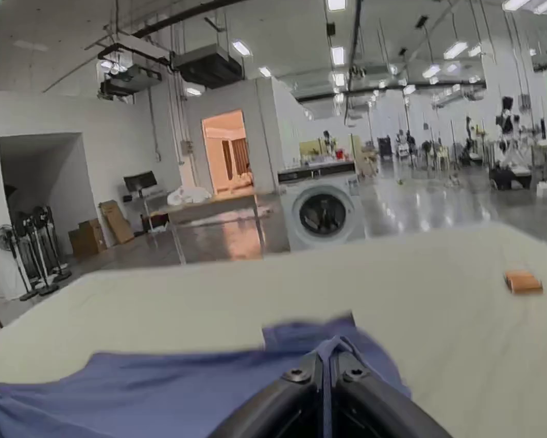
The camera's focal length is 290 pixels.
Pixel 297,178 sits 7.0 feet from the camera.
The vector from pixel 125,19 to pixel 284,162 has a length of 18.3 feet.
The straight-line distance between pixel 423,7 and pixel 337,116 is 14.7 feet.
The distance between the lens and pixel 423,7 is 21.4 feet.
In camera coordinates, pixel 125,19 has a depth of 18.6 feet.
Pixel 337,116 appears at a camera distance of 26.5 feet.
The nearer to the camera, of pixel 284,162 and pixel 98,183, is pixel 98,183.
